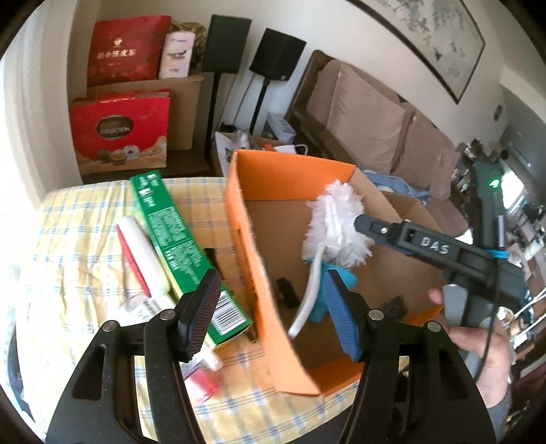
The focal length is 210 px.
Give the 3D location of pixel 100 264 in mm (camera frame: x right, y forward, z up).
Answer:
(-210, 194, -55)

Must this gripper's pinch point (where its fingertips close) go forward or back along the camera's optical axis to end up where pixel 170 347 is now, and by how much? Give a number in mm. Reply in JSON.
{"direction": "back", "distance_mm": 73}

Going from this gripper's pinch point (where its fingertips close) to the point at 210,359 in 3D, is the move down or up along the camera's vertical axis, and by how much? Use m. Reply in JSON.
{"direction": "down", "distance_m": 0.094}

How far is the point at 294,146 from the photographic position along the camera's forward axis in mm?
862

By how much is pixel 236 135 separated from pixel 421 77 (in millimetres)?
1439

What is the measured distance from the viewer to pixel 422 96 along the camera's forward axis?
108.8cm

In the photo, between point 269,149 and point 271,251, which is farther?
point 269,149

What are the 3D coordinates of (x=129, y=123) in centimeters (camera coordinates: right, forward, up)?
(-37.4, 42.5, 25.5)

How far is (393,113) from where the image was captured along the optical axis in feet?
3.000

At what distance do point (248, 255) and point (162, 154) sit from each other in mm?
515

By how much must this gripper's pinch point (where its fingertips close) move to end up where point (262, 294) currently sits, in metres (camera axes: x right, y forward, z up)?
(-0.007, 0.043, -0.029)

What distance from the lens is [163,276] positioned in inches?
7.09

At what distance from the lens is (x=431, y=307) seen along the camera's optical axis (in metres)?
0.225

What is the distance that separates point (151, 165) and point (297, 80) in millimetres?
824

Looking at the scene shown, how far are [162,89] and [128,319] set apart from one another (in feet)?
1.901

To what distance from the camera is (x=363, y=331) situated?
6.7cm

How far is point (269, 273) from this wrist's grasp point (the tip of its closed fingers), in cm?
14.2

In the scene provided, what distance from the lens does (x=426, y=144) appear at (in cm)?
114.5

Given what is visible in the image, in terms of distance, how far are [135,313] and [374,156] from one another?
1.113 meters

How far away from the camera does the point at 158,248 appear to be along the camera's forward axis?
187 millimetres

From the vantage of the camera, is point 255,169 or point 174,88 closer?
point 255,169

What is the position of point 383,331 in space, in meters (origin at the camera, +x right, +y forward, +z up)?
(0.042, 0.063, -0.042)

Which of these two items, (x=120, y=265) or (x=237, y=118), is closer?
(x=120, y=265)

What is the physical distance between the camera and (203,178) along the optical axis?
34.7cm

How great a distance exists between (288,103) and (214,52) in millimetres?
571

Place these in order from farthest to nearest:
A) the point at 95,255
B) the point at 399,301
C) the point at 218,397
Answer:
the point at 399,301 > the point at 95,255 > the point at 218,397

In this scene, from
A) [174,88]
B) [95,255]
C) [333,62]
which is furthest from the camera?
[333,62]
